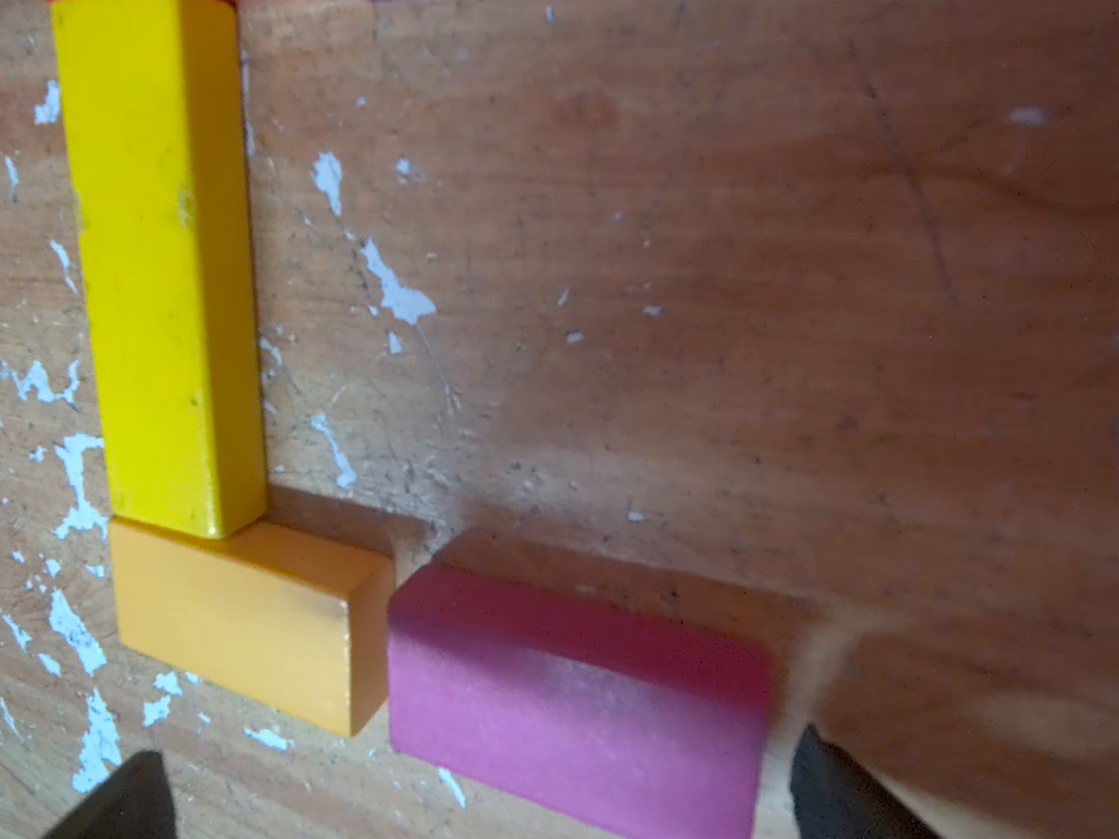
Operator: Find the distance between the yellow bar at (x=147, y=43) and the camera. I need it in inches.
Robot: 4.4 in from the camera.
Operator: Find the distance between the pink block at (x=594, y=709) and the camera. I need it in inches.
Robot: 4.0 in from the camera.
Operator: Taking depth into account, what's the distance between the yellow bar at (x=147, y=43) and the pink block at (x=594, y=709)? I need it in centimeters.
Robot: Somewhere around 12.3 cm.
